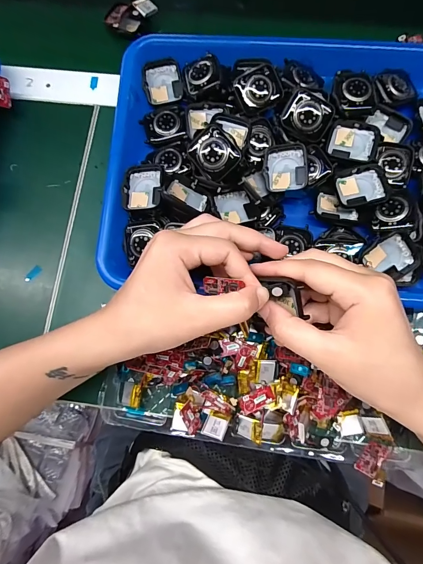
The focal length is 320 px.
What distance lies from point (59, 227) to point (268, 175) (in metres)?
0.205

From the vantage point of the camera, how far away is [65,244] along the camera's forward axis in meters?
0.315

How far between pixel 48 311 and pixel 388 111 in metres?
0.363

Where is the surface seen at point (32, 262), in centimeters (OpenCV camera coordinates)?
(-17.2, -1.9, 31.6)

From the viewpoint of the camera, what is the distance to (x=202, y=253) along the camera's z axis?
0.668 feet

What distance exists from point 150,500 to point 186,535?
6.4 centimetres

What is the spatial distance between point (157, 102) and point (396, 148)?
0.735 ft

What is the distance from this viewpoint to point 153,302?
0.198m

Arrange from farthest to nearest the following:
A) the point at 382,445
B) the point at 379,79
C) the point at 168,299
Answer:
1. the point at 379,79
2. the point at 382,445
3. the point at 168,299

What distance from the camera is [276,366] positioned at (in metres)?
0.265

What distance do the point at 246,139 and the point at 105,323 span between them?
18.9 cm

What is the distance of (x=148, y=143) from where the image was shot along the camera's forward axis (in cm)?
30.8

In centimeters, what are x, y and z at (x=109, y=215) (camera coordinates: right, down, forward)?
(-8.6, -5.7, 27.5)

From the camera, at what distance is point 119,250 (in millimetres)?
280

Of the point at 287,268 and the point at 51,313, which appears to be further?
the point at 51,313

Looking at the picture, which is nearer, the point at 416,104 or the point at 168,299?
the point at 168,299

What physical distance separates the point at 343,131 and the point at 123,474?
45.2cm

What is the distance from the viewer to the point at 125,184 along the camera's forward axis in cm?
28.1

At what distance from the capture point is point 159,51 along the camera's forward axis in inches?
11.90

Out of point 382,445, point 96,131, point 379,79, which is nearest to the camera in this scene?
point 382,445

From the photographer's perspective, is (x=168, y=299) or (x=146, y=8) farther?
(x=146, y=8)

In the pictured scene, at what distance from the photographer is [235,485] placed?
345 mm

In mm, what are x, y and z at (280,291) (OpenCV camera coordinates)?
(46, 6, 215)
